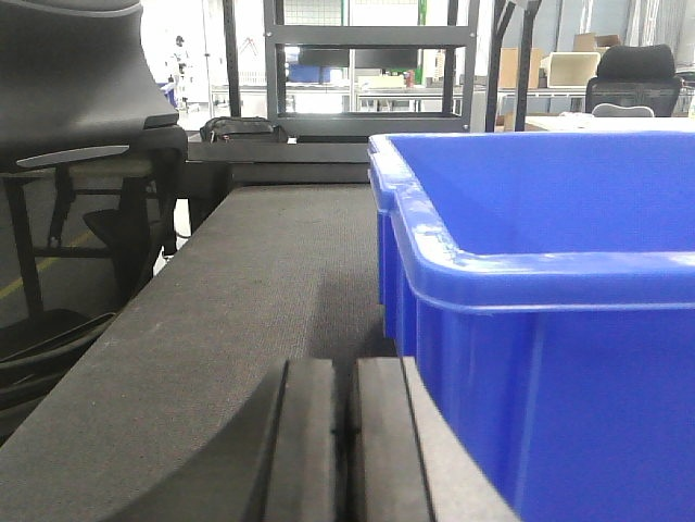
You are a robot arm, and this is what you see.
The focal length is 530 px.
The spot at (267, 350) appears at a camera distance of 46.1 centimeters.
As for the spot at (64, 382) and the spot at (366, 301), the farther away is the spot at (366, 301).
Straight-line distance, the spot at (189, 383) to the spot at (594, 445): 29.3 centimeters.
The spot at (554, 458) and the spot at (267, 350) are 27.9 centimeters apart.
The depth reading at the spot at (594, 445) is 22.0 centimeters.
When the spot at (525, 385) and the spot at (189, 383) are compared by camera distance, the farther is the spot at (189, 383).
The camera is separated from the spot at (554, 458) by 22.3 centimeters.
